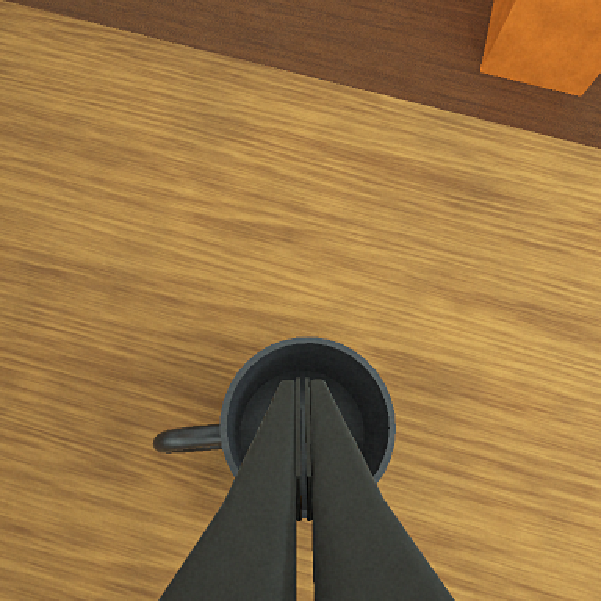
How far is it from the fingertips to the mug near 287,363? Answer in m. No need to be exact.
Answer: 0.15
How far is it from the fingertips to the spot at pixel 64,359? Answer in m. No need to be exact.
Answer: 0.23
